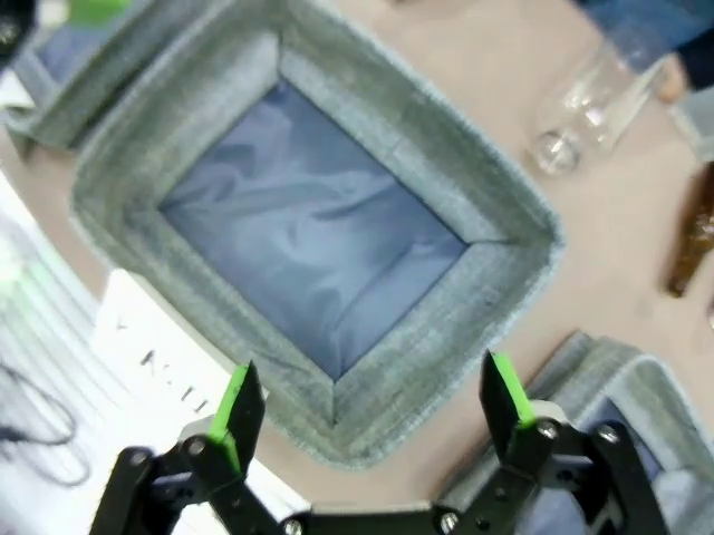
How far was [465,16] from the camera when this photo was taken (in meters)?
0.35

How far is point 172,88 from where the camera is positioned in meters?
0.25

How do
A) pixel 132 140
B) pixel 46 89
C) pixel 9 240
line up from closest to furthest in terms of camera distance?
pixel 132 140 < pixel 46 89 < pixel 9 240

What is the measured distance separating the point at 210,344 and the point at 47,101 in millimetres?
229

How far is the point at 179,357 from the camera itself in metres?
0.24

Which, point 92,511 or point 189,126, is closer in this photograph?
point 189,126

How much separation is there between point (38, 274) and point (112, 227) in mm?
290

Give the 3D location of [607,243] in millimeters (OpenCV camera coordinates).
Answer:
(252, -31, 356)

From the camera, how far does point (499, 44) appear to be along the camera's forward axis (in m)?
0.35

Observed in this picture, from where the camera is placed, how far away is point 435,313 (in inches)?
12.44

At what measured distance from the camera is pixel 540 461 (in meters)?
0.09

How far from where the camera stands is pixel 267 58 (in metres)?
0.30

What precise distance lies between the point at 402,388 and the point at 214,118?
0.850ft

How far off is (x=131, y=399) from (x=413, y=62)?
1.645ft

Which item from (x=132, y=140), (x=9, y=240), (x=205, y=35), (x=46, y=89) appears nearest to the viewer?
(x=205, y=35)

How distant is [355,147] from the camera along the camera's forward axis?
1.066 feet

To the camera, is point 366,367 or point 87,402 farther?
point 87,402

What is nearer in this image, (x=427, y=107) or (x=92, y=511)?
(x=427, y=107)

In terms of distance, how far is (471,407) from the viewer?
1.098ft

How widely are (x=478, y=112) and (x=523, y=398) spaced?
31.0cm

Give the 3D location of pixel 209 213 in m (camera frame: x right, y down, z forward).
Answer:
(-0.120, -0.049, 0.312)

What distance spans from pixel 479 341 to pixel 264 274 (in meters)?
0.17

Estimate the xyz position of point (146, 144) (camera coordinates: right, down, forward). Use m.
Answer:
(-0.164, -0.101, 0.276)
